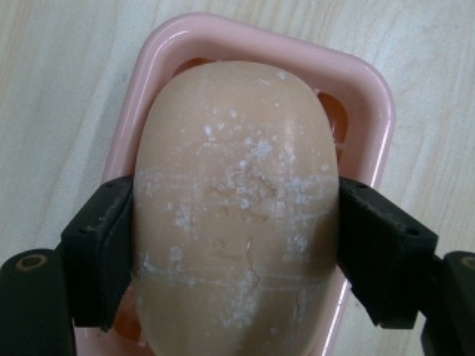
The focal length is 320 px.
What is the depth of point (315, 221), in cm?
7.8
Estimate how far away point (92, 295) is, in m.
0.068
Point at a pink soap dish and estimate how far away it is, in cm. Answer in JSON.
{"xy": [199, 39], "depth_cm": 10.3}
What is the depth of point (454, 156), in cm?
13.6
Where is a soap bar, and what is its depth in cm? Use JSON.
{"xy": [236, 181], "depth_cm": 7.4}
